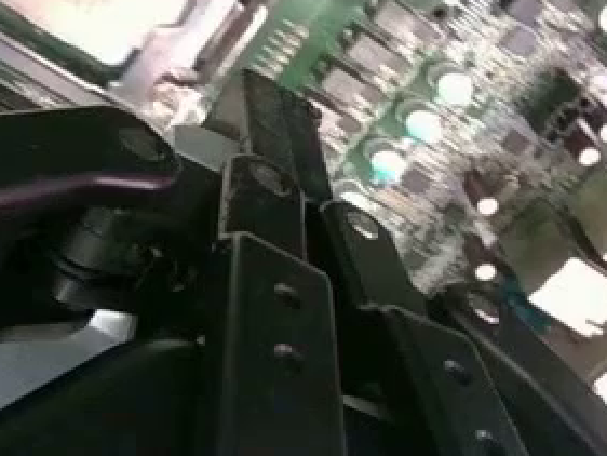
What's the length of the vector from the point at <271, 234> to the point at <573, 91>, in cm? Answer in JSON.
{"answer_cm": 13.8}
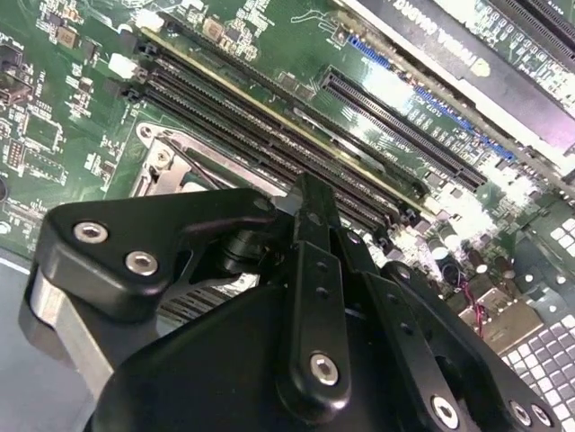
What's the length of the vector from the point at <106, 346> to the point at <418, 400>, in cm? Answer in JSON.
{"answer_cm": 5.9}
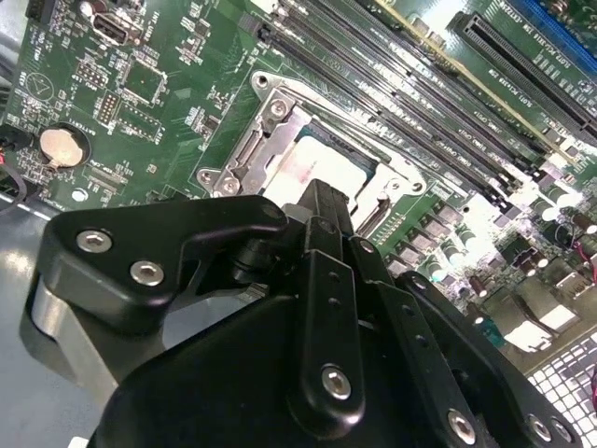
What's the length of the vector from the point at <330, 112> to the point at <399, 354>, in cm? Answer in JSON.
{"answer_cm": 12.0}
